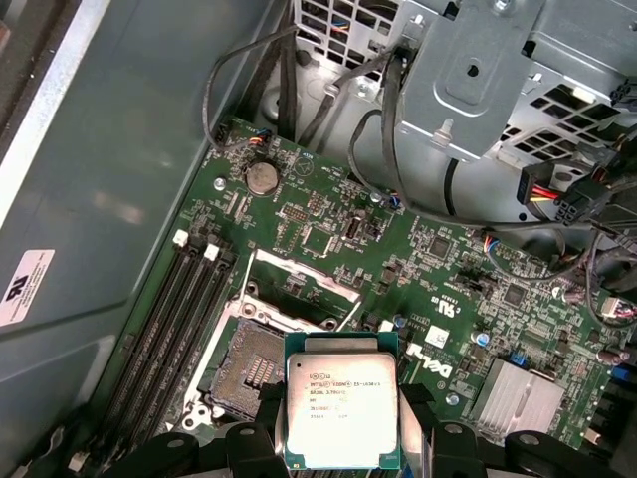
Operator: Range to pixel <499, 179>?
1. 133 millimetres
2. 272 millimetres
3. 66 millimetres
4. 32 millimetres
Robot: 2.
Operator: Range to pixel <429, 284>?
1. 157 millimetres
2. 256 millimetres
Robot: 2.
Operator: Range to pixel <206, 456>?
1. 13 millimetres
2. 51 millimetres
3. 25 millimetres
4. 101 millimetres
Robot: 4.
Operator: Range to pixel <155, 201>?
1. 219 millimetres
2. 105 millimetres
Robot: 1.
Operator: Range to pixel <102, 368>?
1. 249 millimetres
2. 116 millimetres
Robot: 1.
Operator: Range to pixel <224, 101>?
1. 244 millimetres
2. 169 millimetres
Robot: 1.
Operator: Where along the depth axis is pixel <607, 267>, counting from the camera?
1. 567 millimetres
2. 841 millimetres
3. 382 millimetres
4. 258 millimetres
Robot: 4.
Operator: Pixel <499, 179> to pixel <102, 368>, how far?
1. 292 millimetres
2. 580 millimetres
Robot: 1.
